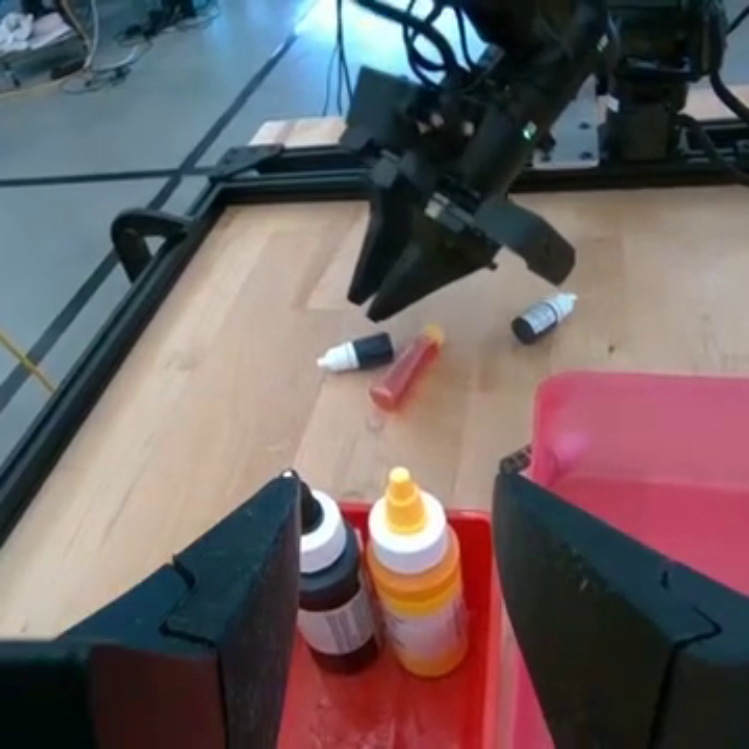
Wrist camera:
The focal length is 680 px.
nearer of the small red basket at (377, 708) and the yellow bottle: the yellow bottle
the yellow bottle width, estimated: 3.1 cm
the yellow bottle at (415, 541) → the small red basket at (377, 708) length: 9.9 cm
